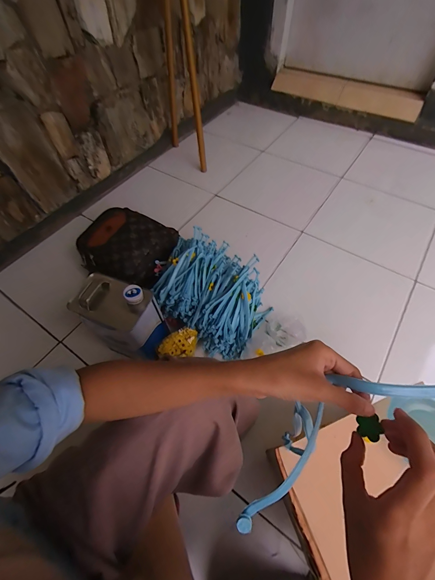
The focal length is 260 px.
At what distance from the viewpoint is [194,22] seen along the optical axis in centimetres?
103.7

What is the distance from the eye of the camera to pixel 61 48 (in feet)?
2.477

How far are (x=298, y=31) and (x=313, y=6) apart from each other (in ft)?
0.288

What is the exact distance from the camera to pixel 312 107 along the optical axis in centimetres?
129.4

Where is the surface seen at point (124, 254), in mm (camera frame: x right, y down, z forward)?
(-256, -97, 727)

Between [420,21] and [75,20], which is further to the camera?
[420,21]

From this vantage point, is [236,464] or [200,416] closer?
[200,416]

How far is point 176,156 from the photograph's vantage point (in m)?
1.240

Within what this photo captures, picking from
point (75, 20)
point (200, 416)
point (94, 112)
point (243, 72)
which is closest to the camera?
point (200, 416)

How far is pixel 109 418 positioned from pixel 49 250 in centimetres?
86.7

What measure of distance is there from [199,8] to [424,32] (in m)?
0.898

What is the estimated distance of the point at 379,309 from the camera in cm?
81.5

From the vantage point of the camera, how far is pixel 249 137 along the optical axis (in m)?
1.287

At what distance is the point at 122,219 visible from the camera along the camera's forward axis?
791 millimetres

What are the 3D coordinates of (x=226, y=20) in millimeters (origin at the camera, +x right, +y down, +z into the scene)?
(38, -1197, 1169)

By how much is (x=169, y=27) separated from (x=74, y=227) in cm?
76.8

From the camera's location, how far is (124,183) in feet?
3.700

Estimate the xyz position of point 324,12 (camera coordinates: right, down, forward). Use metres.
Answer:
(0.462, -1.194, 1.133)

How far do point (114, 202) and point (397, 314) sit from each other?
111.4 centimetres

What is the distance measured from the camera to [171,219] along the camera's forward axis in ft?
4.049

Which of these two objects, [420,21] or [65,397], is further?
[420,21]

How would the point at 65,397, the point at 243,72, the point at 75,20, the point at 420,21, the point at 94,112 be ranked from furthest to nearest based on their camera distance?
the point at 243,72 > the point at 420,21 > the point at 94,112 > the point at 75,20 > the point at 65,397

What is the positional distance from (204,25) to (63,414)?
1.464 metres
